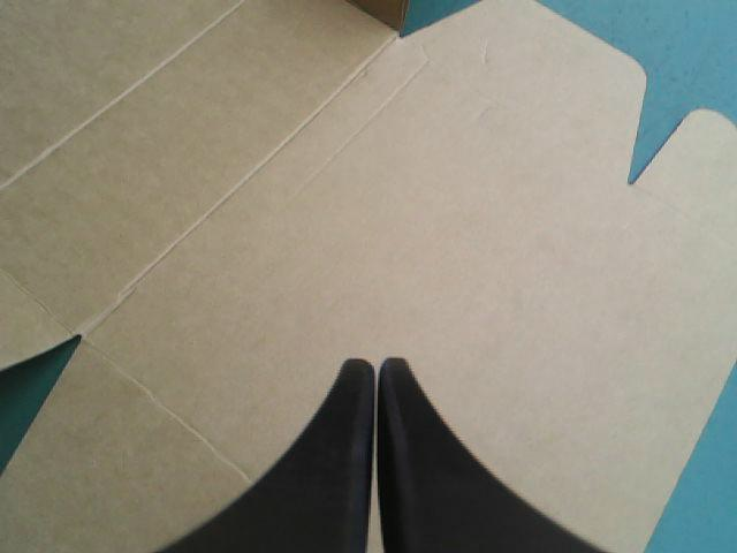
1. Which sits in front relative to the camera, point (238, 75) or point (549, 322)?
point (549, 322)
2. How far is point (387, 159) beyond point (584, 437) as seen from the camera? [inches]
2.3
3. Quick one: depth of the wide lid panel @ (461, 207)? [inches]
13.4
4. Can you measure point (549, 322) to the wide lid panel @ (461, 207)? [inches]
3.3
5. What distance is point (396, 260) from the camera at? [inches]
12.7
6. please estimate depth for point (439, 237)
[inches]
13.0
